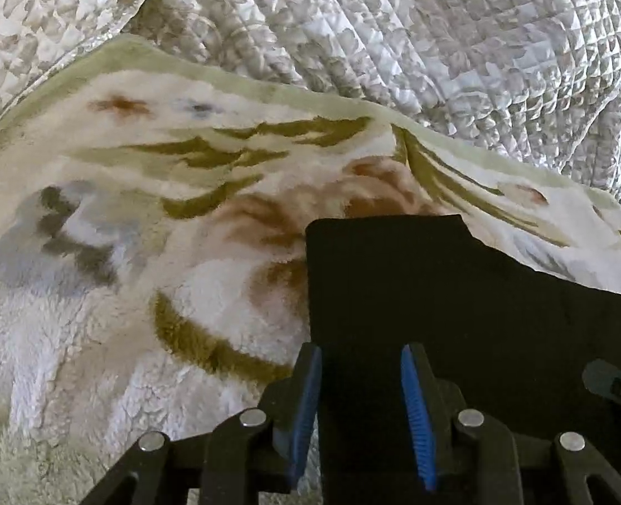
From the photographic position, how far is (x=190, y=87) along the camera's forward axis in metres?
0.33

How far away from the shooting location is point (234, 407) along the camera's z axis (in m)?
0.13

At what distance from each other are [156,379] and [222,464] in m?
0.08

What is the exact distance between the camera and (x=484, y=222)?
300mm

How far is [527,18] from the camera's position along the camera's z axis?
348 mm

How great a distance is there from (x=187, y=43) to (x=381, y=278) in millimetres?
421

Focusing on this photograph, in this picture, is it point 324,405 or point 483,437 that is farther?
point 324,405

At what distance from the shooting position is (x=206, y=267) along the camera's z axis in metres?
0.18

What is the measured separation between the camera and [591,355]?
19.1cm

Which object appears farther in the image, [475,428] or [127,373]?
[127,373]

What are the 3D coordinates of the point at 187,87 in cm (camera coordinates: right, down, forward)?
(-13.8, -17.7, 32.6)

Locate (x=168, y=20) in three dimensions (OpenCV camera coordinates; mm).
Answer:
(-206, -313, 362)

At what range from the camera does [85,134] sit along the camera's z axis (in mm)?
213

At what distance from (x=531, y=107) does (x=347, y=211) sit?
45.4cm

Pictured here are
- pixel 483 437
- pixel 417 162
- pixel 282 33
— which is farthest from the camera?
pixel 282 33

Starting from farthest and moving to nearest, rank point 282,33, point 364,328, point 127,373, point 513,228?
1. point 282,33
2. point 513,228
3. point 364,328
4. point 127,373

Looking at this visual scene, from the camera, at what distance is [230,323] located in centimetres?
15.9

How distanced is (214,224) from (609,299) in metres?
0.36

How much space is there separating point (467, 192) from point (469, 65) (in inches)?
9.50

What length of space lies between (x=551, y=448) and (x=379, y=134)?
13.31 inches

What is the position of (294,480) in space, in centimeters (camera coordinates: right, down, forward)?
(-0.5, 5.2, 6.6)

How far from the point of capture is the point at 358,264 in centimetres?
19.4

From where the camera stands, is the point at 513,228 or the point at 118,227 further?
the point at 513,228
